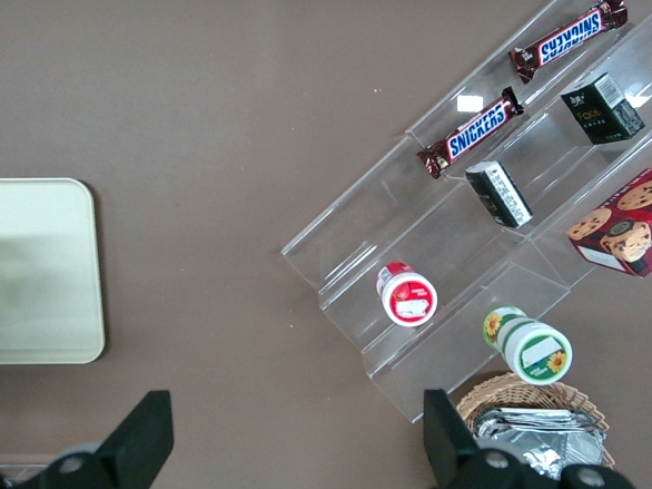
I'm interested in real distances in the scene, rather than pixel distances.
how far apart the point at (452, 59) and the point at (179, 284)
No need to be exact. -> 0.48 m
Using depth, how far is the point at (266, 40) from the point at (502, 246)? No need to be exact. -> 0.42 m
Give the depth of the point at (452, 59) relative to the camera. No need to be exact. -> 0.57 m
